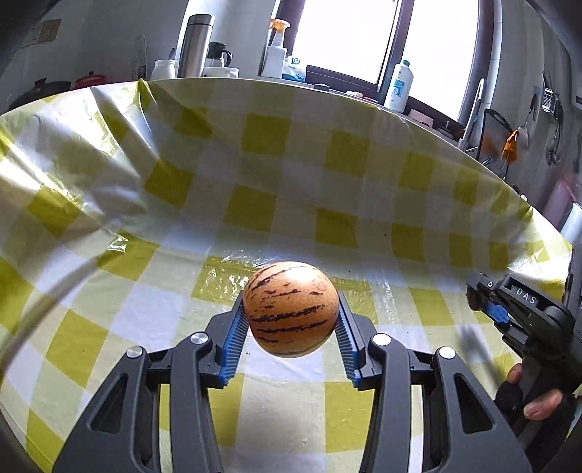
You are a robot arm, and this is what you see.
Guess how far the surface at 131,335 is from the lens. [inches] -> About 4.9 in
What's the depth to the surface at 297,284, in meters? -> About 0.093 m
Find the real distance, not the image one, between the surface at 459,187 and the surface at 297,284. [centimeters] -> About 34.7 cm
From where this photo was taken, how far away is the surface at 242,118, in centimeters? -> About 25.2 cm
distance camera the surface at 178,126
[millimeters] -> About 249 mm
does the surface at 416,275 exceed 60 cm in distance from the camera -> No
